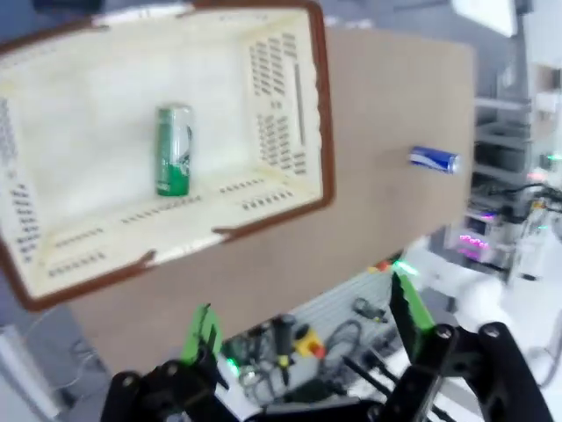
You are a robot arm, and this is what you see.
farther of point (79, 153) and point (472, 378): Point (79, 153).
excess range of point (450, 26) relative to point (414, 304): 1.89 meters.
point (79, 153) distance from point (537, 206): 3.13 meters.
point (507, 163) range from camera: 2.25 meters.
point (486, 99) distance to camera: 2.05 meters.
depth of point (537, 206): 2.19 meters.
